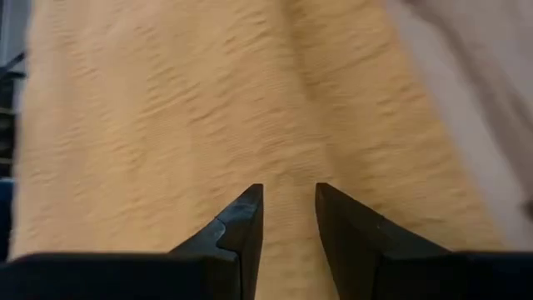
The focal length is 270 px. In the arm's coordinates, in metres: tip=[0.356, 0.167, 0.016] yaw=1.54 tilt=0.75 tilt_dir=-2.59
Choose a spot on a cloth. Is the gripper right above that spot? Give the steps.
Cloth: at (285, 191)
Where the gripper would land: (303, 198)
Error right in the image ~ -0.008 m
Error up in the image ~ 0.004 m
Image right, in the arm's axes = (cos(yaw), sin(yaw)) = (cos(1.54), sin(1.54)) = (0.031, 1.000)
Image up, in the arm's axes = (-sin(yaw), cos(yaw)) = (-1.000, 0.031)
Move = error right * image right + error up * image up = -0.008 * (0.031, 1.000) + 0.004 * (-1.000, 0.031) = (-0.004, -0.008) m
New position = tip + move = (0.356, 0.167) + (-0.004, -0.008) = (0.352, 0.159) m
Length of the move = sqrt((-0.004)**2 + (-0.008)**2) = 0.009 m
Lined up (within 0.02 m)? 0.009 < 0.02, so yes
